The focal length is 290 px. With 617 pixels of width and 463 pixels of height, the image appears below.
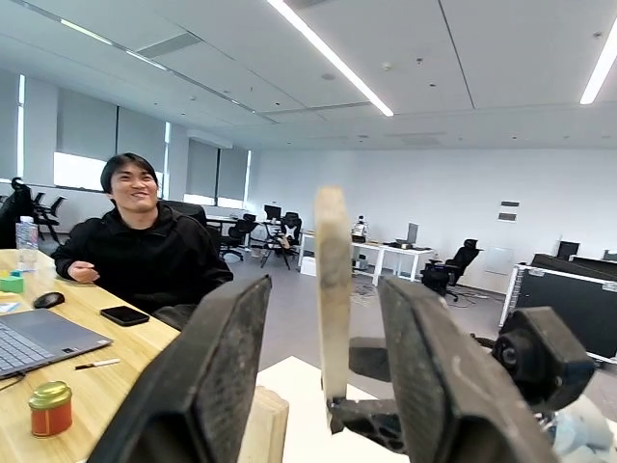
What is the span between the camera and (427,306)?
72mm

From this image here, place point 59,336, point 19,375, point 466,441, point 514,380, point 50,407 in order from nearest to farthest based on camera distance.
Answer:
1. point 466,441
2. point 514,380
3. point 50,407
4. point 19,375
5. point 59,336

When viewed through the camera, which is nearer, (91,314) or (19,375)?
(19,375)

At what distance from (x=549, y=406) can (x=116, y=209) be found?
1328 millimetres

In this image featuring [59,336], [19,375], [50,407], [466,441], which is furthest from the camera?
[59,336]

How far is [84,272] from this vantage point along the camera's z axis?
41.13 inches

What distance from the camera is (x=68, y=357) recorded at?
25.03 inches

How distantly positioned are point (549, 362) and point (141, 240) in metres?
1.209

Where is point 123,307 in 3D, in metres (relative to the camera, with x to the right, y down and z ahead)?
(-0.611, 0.169, 0.923)

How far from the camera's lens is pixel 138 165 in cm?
105.4

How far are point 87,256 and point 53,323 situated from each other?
0.409 metres

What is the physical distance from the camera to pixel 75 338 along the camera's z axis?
709mm

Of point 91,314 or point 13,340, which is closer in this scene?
point 13,340

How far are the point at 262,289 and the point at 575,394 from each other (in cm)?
20.1

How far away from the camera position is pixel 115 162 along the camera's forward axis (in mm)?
1036

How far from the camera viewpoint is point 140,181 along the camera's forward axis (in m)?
1.046

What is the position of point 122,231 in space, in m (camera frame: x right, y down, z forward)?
(-0.715, -0.084, 1.076)

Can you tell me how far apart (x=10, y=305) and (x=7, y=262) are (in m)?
0.535

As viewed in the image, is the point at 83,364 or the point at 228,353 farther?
the point at 83,364

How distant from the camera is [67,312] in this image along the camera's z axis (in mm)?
843

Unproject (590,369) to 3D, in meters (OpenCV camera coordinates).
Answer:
(0.157, 0.067, 0.166)

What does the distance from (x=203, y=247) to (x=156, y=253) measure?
16.8cm

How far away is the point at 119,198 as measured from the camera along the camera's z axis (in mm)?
1039
